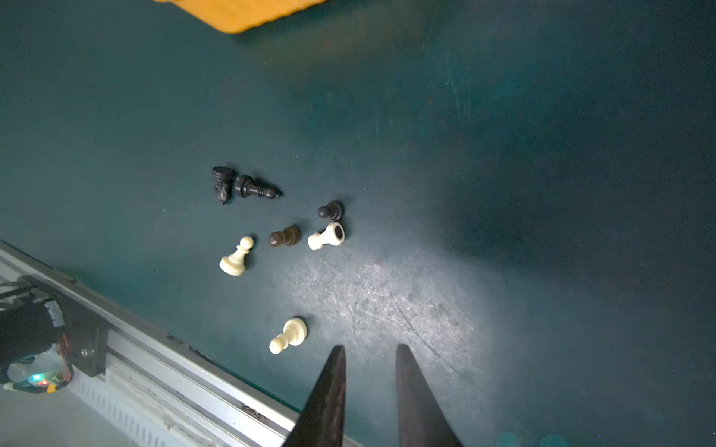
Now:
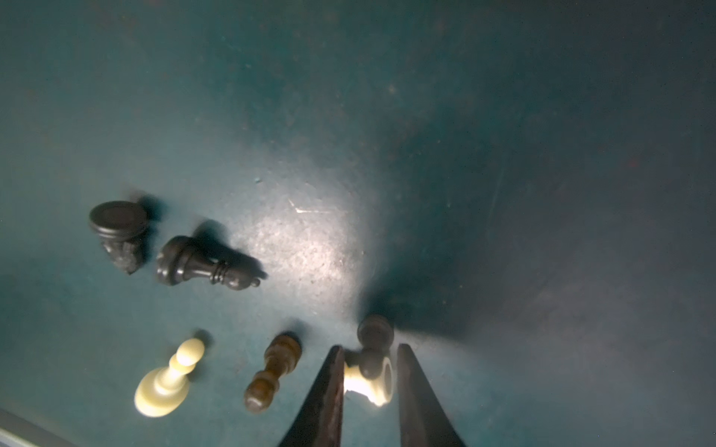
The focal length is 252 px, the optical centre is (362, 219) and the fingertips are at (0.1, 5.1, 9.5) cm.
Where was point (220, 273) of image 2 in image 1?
[262, 190]
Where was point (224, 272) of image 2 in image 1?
[264, 189]
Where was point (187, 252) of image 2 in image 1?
[247, 180]
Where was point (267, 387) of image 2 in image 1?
[279, 237]
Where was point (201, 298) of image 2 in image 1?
[256, 215]
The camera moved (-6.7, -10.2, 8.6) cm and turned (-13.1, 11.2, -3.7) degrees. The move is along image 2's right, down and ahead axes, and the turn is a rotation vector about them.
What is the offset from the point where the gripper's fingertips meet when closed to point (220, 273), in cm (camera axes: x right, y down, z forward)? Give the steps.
Match in image 1: (262, 190)
Lens distortion: small
Without the rotation = (262, 190) rotated by (13.1, -11.2, 3.7) degrees = (195, 112)
Disparity in y = 112 - 273 = -161 px
Pixels from centre = 112 - 219 = -107 px
Depth = (focal length * move down - pixels from centre * move ahead) / disparity = (252 * (-10.2) - (-107) * 8.6) / (-161) = (-2570.4 - (-920.2)) / (-161) = -1650.2 / (-161) = 10.2 cm
Right of the camera = (x - centre x) * depth / focal length = (220 - 362) * 10.2 / 252 = -5.7 cm
Down from the camera = (y - centre y) * depth / focal length = (273 - 219) * 10.2 / 252 = 2.2 cm
From the fingertips = (right, down, depth) - fingertips = (-5.7, 2.2, 10.2) - (0.1, 5.1, 9.5) = (-5.8, -2.9, 0.7) cm
Between the fingers? no
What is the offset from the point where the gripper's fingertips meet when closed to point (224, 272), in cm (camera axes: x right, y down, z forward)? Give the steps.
Match in image 1: (264, 189)
Lens distortion: small
Without the rotation = (264, 189) rotated by (13.1, -11.2, 3.7) degrees = (198, 112)
Disparity in y = 112 - 272 = -160 px
Pixels from centre = 112 - 219 = -107 px
Depth = (focal length * move down - pixels from centre * move ahead) / disparity = (252 * (-10.2) - (-107) * 8.6) / (-160) = (-2570.4 - (-920.2)) / (-160) = -1650.2 / (-160) = 10.3 cm
Right of the camera ≈ -5.7 cm
Down from the camera ≈ 2.0 cm
From the fingertips = (right, down, depth) - fingertips = (-5.7, 2.0, 10.3) - (0.1, 5.1, 9.5) = (-5.8, -3.1, 0.8) cm
Between the fingers? no
